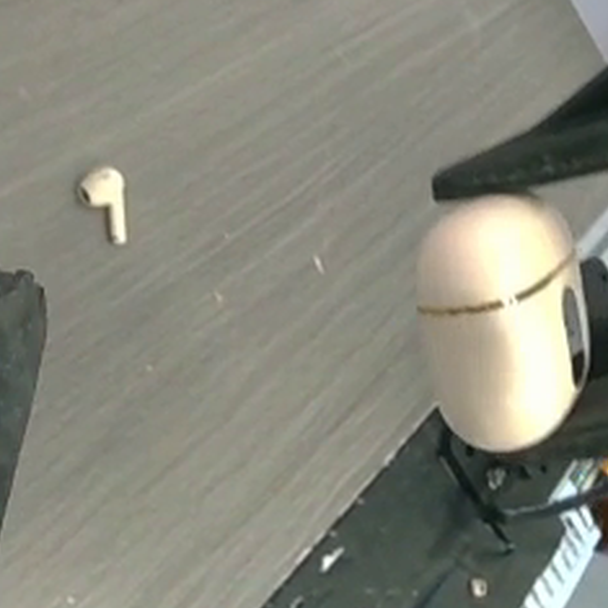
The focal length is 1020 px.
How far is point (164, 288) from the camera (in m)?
0.43
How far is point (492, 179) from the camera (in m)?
0.19
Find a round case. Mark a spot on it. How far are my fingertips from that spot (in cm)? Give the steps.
Where the fingertips would meet: pixel (334, 296), depth ≈ 14.9 cm
Round case: pixel (495, 322), depth ≈ 16.9 cm
Ahead = object depth - fingertip depth = 16.9 - 14.9 = 2.0 cm
Right of the fingertips ≈ 2.6 cm
Down from the fingertips ≈ 0.7 cm
Straight-line distance = sqrt(ahead^2 + right^2 + down^2) = sqrt(2.0^2 + 2.6^2 + 0.7^2) = 3.4 cm
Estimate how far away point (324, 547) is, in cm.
44.2
